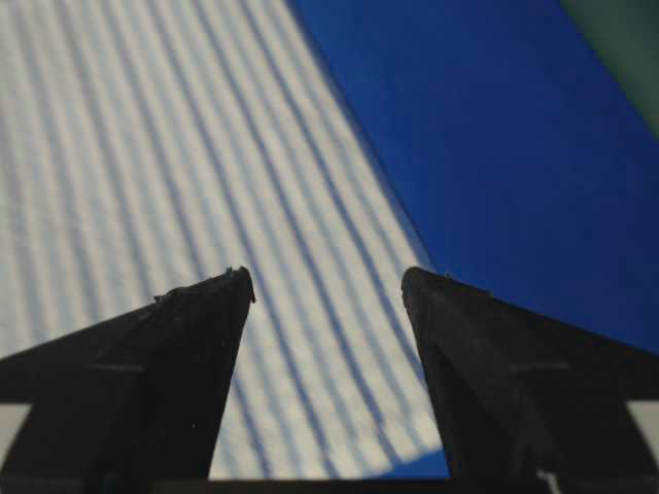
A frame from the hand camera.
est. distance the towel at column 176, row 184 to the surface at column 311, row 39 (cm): 13.0
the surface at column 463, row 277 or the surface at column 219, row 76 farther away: surface at column 219, row 76
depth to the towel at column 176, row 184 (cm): 37.5
